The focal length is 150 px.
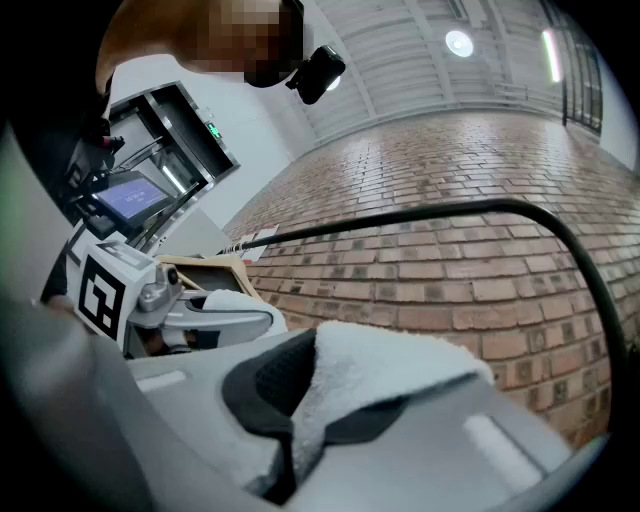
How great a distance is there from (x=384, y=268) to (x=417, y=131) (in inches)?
68.99

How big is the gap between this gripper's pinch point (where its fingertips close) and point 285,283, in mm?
455

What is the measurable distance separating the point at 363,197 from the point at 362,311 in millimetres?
569

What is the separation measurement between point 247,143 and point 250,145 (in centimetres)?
6.7

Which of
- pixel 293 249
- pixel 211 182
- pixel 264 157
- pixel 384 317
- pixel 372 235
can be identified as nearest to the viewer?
pixel 384 317

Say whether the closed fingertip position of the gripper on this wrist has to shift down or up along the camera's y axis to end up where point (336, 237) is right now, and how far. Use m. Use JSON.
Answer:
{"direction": "up", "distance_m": 0.123}

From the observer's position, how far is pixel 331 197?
0.86 metres

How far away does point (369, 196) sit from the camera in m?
0.69

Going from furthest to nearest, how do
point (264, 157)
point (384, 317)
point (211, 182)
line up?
point (264, 157)
point (211, 182)
point (384, 317)

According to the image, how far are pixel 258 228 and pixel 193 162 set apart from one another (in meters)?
1.75

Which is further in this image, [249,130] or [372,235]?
[249,130]

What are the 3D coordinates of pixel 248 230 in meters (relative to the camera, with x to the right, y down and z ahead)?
(-0.604, -0.207, 1.182)

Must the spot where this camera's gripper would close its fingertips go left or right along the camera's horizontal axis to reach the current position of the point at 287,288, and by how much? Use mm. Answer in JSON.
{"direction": "left", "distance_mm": 111}

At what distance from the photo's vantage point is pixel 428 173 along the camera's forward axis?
2.011ft

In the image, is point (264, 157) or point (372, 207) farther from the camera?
point (264, 157)

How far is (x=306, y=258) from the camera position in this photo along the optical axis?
58.3 centimetres

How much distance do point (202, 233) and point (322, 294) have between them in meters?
1.07

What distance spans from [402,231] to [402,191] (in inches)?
11.15

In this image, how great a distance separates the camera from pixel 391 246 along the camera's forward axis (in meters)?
0.44

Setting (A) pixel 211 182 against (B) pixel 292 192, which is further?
(A) pixel 211 182

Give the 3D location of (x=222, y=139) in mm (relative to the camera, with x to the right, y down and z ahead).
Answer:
(-1602, -1890, 1841)

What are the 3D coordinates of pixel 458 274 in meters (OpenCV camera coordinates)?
(0.328, 0.046, 0.285)

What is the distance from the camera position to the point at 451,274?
0.29m

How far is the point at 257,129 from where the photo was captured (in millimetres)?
2329

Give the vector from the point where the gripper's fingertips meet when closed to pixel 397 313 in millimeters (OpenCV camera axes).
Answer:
(181, 79, 202)

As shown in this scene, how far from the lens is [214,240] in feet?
3.36

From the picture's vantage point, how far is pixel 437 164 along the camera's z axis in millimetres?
630
